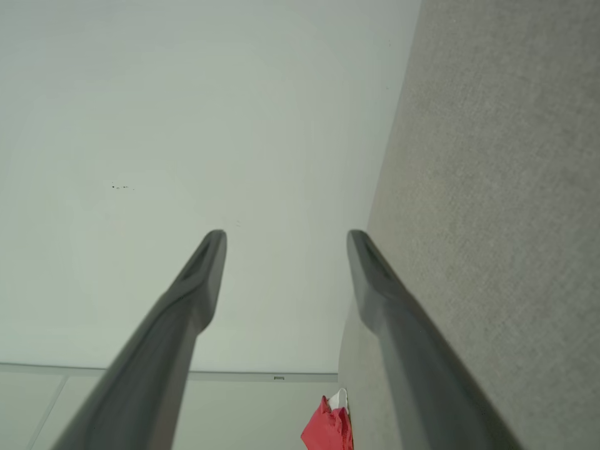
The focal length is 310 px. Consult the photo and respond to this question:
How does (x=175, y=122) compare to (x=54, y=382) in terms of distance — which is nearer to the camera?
(x=175, y=122)

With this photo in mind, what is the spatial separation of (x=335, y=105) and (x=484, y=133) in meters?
0.387

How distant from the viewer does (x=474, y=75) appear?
0.692 ft

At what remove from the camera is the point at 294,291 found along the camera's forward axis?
848 millimetres

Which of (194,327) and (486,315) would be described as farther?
(486,315)

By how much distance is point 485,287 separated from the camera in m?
0.198

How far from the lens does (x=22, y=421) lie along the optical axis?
83.8cm

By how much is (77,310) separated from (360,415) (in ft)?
2.946

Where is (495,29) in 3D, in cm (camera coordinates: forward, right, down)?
(19.0, 12.2, -12.2)

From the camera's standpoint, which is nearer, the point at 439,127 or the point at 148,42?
the point at 439,127

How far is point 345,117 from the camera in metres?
0.563

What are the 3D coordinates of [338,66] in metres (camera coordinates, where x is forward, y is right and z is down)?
(0.510, 0.064, -0.266)

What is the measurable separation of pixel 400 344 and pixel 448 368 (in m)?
0.011

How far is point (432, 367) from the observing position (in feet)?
0.210

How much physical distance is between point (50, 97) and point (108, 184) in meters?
0.192

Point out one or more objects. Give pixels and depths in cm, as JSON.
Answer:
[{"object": "garment", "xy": [330, 425], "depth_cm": 55.9}]

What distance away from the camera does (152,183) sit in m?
0.640

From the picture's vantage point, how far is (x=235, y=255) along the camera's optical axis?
763mm
